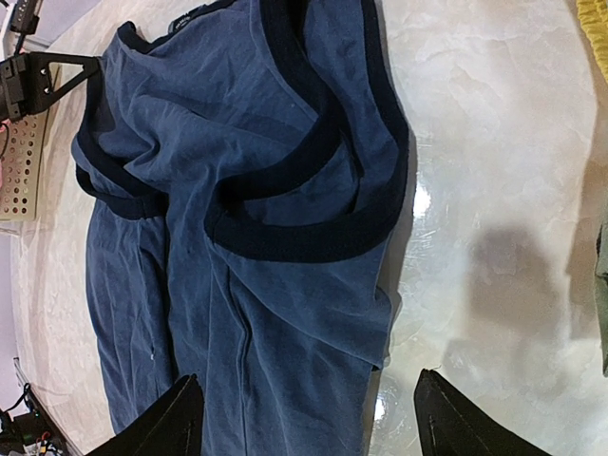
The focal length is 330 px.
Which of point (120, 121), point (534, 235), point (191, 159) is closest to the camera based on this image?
point (534, 235)

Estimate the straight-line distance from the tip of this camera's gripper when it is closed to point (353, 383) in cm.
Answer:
5.7

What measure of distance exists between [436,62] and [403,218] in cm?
8.5

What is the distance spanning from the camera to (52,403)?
38.4 cm

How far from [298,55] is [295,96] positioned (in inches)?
0.99

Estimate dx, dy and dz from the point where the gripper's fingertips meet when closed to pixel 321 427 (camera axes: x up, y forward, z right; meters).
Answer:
(-0.055, 0.058, 0.007)

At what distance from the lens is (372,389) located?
0.509 ft

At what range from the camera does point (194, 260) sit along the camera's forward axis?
0.670 ft

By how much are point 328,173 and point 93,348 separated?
1.055 feet

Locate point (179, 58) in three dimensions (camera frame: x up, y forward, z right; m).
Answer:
(0.132, 0.217, -0.099)

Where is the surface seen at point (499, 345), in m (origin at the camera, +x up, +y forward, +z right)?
(-0.056, 0.128, 0.092)

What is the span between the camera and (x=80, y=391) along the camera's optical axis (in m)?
0.316

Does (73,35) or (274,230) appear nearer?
(274,230)

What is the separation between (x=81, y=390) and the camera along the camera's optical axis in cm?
31.4

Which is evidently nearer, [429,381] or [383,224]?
[429,381]

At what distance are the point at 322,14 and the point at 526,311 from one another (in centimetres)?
19.4

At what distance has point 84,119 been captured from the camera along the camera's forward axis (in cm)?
24.1

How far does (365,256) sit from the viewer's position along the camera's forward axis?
128 mm

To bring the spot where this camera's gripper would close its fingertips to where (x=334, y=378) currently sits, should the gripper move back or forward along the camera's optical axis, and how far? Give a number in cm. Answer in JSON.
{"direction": "forward", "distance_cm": 5.5}

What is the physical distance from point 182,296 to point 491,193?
0.196m

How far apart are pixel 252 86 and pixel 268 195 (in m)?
0.073

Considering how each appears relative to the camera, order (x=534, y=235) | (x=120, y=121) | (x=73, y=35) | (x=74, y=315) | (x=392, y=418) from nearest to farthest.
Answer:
(x=534, y=235) < (x=392, y=418) < (x=120, y=121) < (x=74, y=315) < (x=73, y=35)

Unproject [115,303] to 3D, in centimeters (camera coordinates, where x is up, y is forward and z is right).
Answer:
(-6.4, 23.5, -15.9)

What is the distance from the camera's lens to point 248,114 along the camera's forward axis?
181 millimetres

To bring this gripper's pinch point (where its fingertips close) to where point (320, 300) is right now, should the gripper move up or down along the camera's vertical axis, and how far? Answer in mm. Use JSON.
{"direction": "up", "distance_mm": 21}

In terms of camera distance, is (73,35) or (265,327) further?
(73,35)

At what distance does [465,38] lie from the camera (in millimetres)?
137
